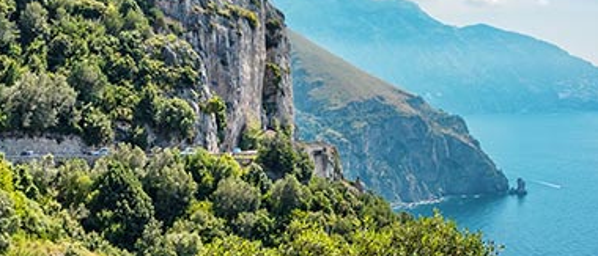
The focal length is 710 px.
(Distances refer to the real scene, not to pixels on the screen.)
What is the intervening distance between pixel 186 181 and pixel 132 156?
238 inches

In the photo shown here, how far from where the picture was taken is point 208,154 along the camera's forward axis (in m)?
80.0

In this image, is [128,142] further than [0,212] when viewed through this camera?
Yes

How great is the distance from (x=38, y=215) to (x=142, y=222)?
43.4 feet

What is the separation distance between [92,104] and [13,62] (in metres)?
8.70

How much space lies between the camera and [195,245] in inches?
2412

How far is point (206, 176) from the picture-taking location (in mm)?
75624

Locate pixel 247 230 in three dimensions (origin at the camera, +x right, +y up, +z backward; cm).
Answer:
(-498, -1012, -7062)

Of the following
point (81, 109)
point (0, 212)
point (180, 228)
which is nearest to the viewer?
point (0, 212)

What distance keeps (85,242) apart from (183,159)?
2204 cm

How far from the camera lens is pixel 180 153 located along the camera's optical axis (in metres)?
80.1

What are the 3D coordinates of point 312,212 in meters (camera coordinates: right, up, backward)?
(1.48, -9.16, -76.47)

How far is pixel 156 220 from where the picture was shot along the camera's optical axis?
68.5m

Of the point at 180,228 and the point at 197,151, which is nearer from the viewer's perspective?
the point at 180,228

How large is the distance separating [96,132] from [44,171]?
42.4 feet

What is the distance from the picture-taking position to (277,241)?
69920mm

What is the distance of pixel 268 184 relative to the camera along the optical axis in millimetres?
79511

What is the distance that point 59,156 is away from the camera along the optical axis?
7465cm

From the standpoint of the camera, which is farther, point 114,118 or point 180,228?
point 114,118

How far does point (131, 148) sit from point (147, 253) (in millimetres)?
22196

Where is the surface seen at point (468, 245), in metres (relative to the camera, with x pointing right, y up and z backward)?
(8.89, -6.20, -36.55)

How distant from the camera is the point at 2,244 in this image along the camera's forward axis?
152 ft

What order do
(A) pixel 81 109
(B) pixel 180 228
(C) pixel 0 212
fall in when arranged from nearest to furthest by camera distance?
(C) pixel 0 212, (B) pixel 180 228, (A) pixel 81 109
